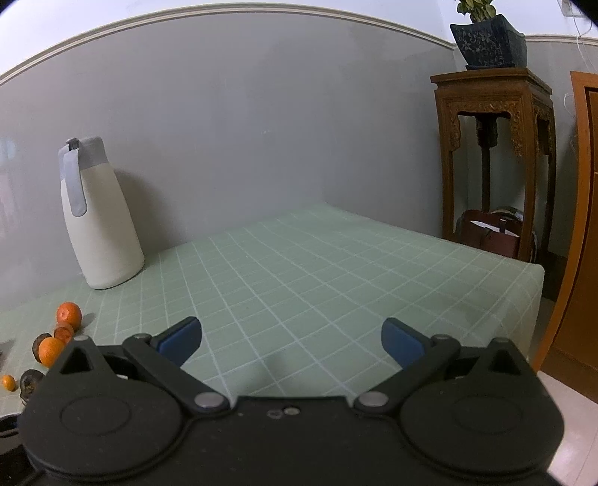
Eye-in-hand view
Q: What is the depth value of the spot at pixel (172, 263)? Answer in centimetres.
A: 45.6 cm.
Q: What is the depth value of the spot at pixel (297, 99)? Answer in centimetres.
A: 56.4 cm.
Q: What is the depth value of the spot at pixel (508, 239)? Answer in centimetres.
A: 54.1 cm.
Q: What is the depth value of the spot at pixel (162, 59)? Answer in centimetres.
A: 41.4 cm.
